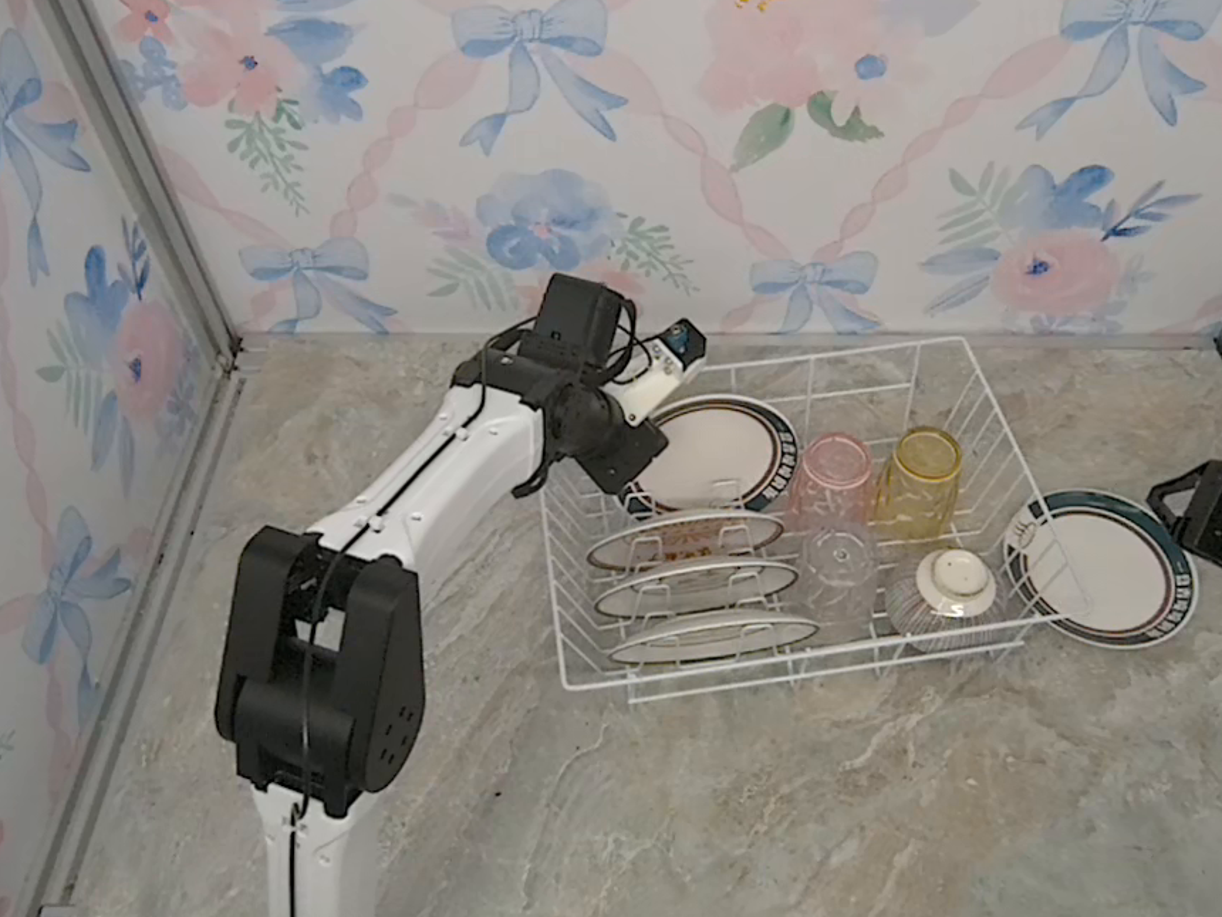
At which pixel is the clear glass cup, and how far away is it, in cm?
(607, 752), 92.1 cm
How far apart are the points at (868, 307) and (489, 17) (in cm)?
53.2
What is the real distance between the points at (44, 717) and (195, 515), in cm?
24.8
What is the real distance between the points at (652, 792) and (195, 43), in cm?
79.4
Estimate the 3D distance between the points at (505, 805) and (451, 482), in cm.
39.6
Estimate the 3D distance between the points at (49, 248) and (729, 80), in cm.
63.2
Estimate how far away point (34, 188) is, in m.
0.917
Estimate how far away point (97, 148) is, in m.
1.017
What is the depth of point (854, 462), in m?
0.981
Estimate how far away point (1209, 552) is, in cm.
71.4
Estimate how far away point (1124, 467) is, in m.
1.123
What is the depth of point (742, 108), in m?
1.044
